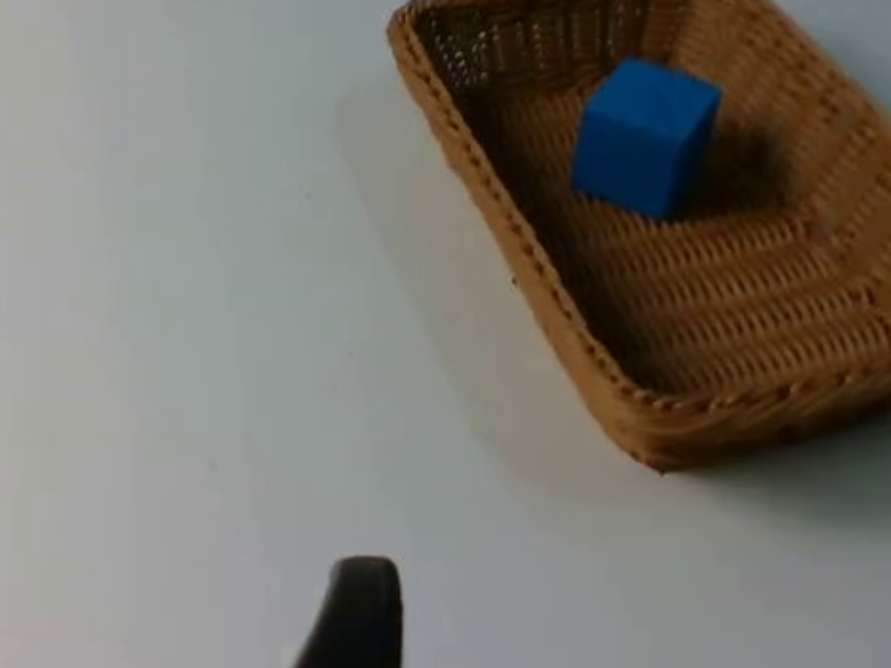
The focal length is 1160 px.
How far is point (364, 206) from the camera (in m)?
0.595
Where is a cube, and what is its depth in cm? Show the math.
Pixel: (646, 137)
Edge pixels: (618, 204), (665, 69)
Size in pixels = sqrt((665 - 618)^2 + (204 - 69)^2) = 143 px
Real size ≈ 6.8 cm
Distance from the camera = focal length * real size / size in pixels = 1160 * 6.8 / 143 = 55.2 cm
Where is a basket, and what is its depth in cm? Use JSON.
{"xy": [480, 187], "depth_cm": 51.8}
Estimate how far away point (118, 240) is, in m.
0.580
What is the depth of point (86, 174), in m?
0.616
